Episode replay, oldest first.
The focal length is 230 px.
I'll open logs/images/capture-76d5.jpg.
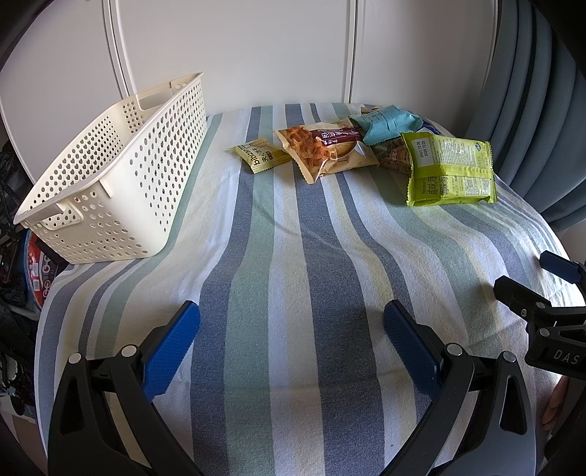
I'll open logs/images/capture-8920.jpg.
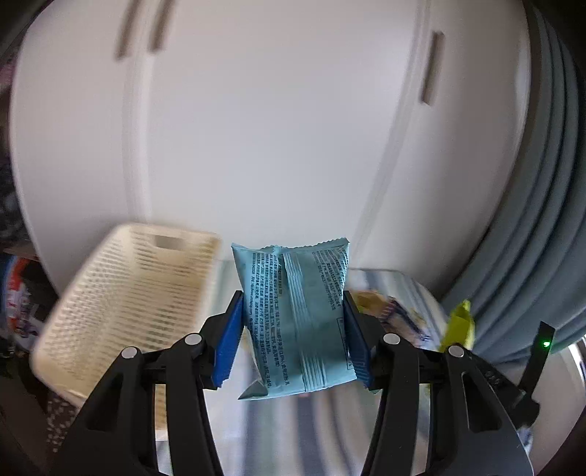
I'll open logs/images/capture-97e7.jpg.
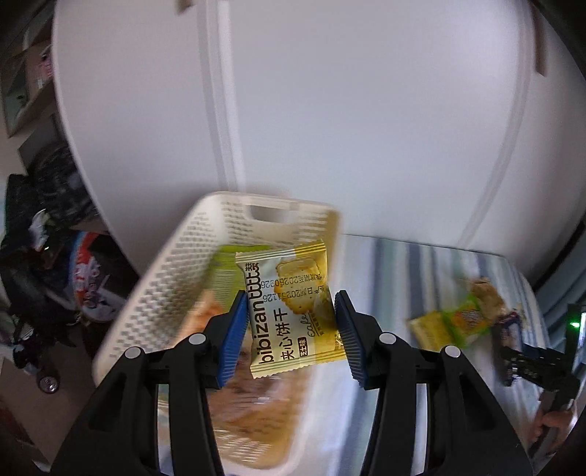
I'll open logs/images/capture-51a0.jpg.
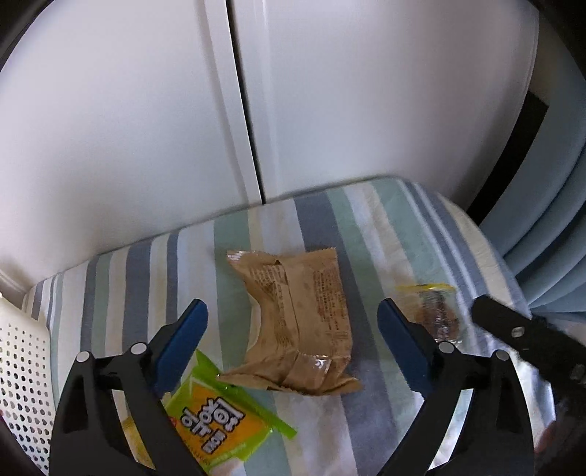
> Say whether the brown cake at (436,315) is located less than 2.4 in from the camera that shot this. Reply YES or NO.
NO
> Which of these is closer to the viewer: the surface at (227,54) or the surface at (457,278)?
surface at (227,54)
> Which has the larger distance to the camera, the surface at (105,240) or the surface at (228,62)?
surface at (105,240)
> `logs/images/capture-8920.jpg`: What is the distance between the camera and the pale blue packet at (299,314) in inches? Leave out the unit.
3.9
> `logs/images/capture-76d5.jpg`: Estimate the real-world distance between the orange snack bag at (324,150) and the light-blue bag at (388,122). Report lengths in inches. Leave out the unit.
3.1
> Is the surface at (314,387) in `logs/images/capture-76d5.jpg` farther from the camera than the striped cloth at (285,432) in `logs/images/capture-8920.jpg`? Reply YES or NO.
NO
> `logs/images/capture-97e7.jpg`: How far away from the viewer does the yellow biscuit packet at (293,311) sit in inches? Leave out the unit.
4.2
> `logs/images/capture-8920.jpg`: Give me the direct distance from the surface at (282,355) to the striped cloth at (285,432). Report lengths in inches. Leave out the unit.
8.0
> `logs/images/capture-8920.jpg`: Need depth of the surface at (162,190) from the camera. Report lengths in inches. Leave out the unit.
12.7
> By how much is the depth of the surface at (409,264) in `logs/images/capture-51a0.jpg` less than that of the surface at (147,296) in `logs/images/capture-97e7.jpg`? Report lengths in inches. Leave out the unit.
1.1
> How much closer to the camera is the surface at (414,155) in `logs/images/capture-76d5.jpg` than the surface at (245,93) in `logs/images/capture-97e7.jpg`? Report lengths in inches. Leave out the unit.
2.1
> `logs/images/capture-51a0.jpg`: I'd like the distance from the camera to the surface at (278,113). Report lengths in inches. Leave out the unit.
6.1
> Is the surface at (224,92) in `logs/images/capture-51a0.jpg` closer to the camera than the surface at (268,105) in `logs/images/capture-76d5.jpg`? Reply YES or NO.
YES
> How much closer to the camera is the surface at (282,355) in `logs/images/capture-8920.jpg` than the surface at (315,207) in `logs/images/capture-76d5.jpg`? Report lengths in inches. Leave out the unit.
4.8
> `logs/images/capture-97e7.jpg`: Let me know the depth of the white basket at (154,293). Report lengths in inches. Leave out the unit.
8.2
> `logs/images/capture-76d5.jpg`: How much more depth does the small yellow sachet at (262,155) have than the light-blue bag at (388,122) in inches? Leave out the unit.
1.8
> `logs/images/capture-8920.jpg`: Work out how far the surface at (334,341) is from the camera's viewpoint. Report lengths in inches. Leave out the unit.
3.7
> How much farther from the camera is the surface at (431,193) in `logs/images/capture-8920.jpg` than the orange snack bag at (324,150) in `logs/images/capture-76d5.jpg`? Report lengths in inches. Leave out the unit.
6.7
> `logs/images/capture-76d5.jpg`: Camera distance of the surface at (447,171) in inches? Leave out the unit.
6.7
